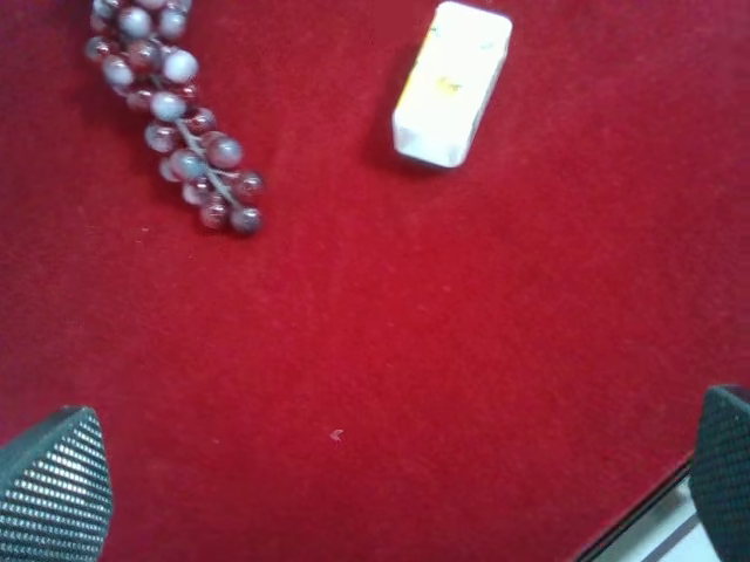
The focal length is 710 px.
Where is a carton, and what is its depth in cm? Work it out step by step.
Position in the image: (452, 83)
Edges: (411, 69), (488, 100)
Size in pixels = sqrt((488 - 411)**2 + (100 - 69)**2) = 83 px
Physical size ~ 4.6 cm
Depth = focal length * physical size / size in pixels = 710 * 4.6 / 83 = 39.3 cm
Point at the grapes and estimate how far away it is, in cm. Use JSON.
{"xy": [171, 112], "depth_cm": 40.5}
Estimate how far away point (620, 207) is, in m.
0.411
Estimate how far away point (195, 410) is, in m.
0.394
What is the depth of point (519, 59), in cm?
44.1
